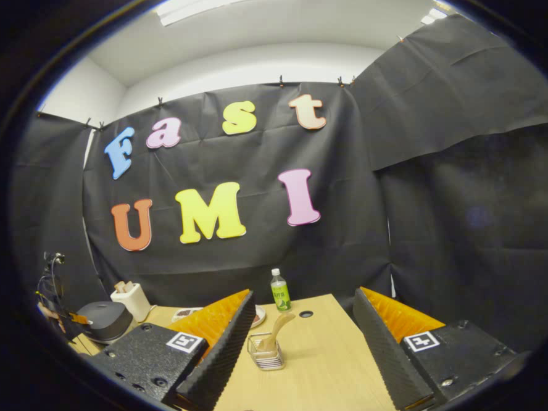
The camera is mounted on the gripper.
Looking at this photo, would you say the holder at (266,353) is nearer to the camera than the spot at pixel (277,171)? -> Yes
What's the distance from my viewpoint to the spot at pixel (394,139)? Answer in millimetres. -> 740 millimetres
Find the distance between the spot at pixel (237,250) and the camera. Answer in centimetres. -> 91.0 centimetres
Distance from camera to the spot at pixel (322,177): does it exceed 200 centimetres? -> No
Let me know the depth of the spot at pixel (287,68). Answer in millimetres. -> 1067 millimetres
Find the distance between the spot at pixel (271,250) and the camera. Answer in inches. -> 35.4 inches
